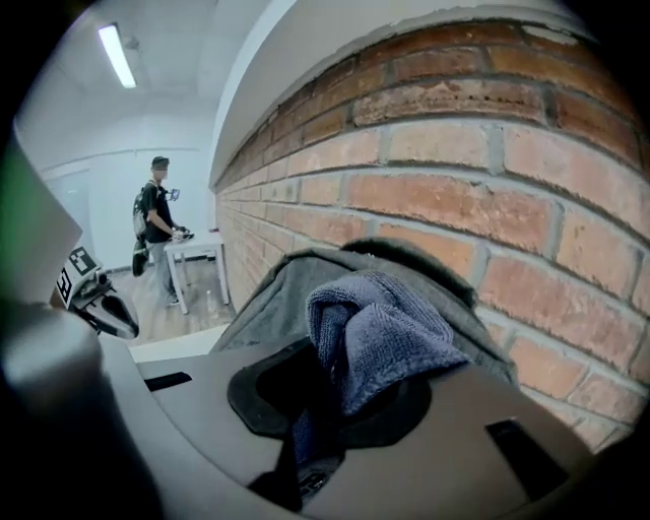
Question: Give the 3D distance separating the point at (263,135) and the point at (224,217). Answer in millimeters.
Answer: Approx. 1126 mm

Question: Give the 3D distance separating the point at (375,322) and the point at (220,257). Answer in millimeters.
Answer: Approx. 1826 mm

Question: Give the 3D distance separating the point at (362,163) and the point at (419,258). Answer in millimeters.
Answer: Approx. 142 mm

Question: Of the point at (362,163) and the point at (263,135), which one is farther from the camera?
Answer: The point at (263,135)

Question: At what distance from the camera does the point at (385,208) appear? Answer in millimeters.
Answer: Approx. 171 mm

Question: How far does the camera sit from the point at (375,322)? Answer in millimeters.
Answer: Approx. 75 mm

Question: Please report the distance between the lens and the point at (224,217). Answer in millimeters.
Answer: Approx. 1244 mm

